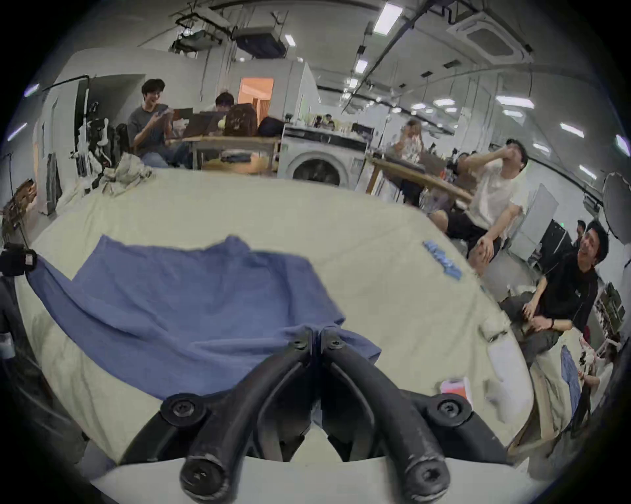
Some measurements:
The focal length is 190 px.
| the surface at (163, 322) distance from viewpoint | 224mm |
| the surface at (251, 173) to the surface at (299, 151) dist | 472mm |
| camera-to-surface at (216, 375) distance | 180mm |
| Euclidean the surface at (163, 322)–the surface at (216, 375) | 136mm |
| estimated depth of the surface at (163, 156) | 1090mm |
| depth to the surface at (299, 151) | 1148mm |
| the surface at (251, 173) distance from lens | 1374mm |
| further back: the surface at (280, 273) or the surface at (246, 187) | the surface at (246, 187) |
